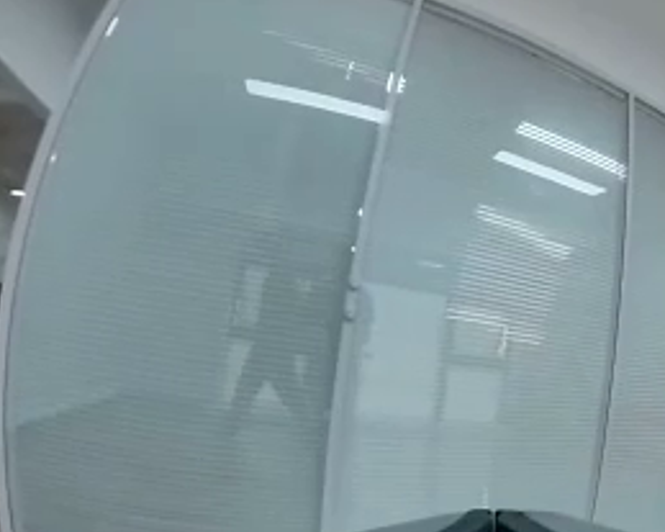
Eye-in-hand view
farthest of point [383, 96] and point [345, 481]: point [383, 96]
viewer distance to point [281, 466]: 1.24 m
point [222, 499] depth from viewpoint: 1.21 m
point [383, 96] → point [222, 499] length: 1.53 m
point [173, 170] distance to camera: 1.38 m
